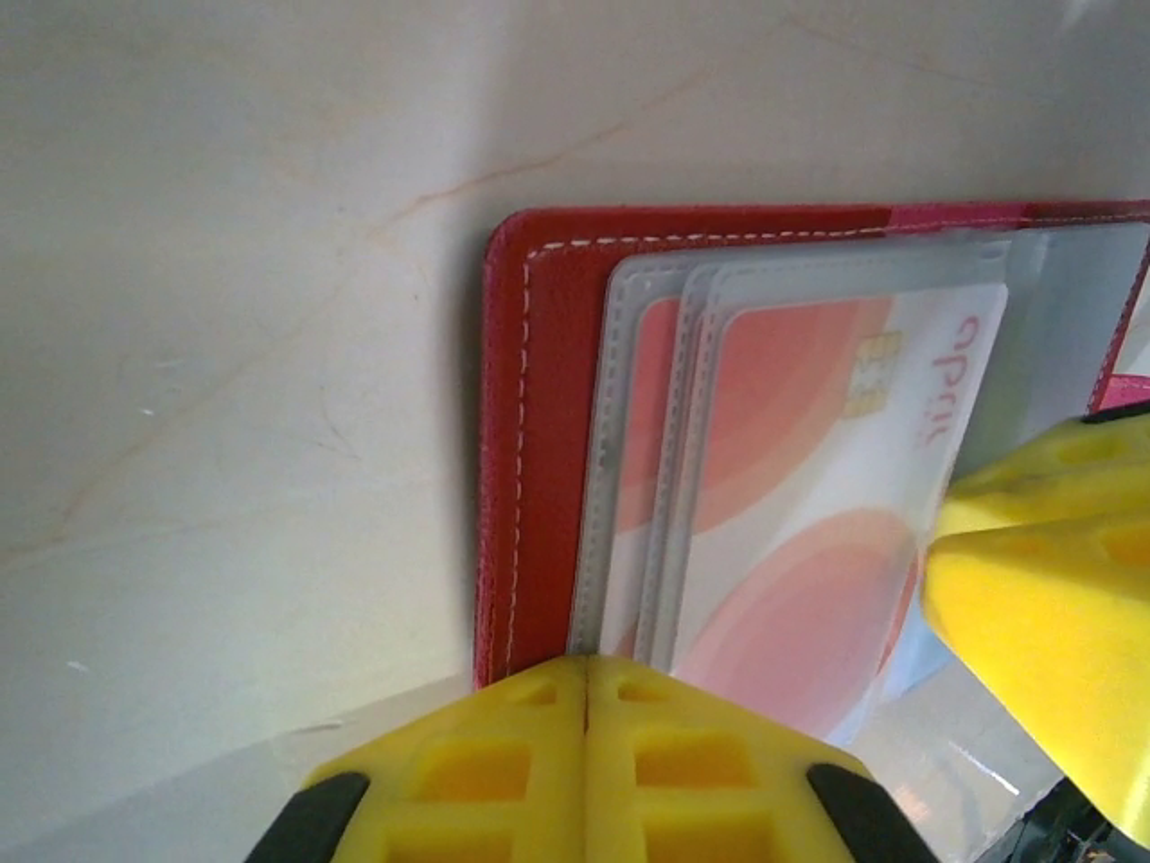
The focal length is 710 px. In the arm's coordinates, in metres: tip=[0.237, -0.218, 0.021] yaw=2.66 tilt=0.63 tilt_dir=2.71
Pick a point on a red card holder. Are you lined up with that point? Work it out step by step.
Red card holder: at (548, 265)
Where the gripper would land if lowered straight down: (562, 668)
Gap right in the picture ≈ -0.005 m
Gap up in the picture ≈ 0.057 m
Picture right, in the arm's axes = (cos(yaw), sin(yaw)) = (cos(2.66), sin(2.66)) = (-0.886, 0.463)
Picture up, in the arm's axes = (-sin(yaw), cos(yaw)) = (-0.463, -0.886)
Move = gap right · picture right + gap up · picture up = -0.005 · (-0.886, 0.463) + 0.057 · (-0.463, -0.886) = (-0.022, -0.053) m
Goal = tip + move = (0.237, -0.218) + (-0.022, -0.053) = (0.215, -0.271) m
Length of the move = √((-0.022)² + (-0.053)²) = 0.057 m
Lined up (within 0.02 m)? 0.057 ≥ 0.02, so no
